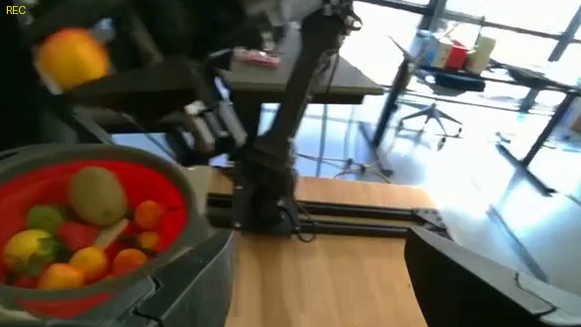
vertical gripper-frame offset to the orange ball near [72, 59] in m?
0.050 meters up
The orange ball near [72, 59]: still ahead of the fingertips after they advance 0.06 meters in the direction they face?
yep
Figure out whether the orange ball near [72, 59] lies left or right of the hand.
left
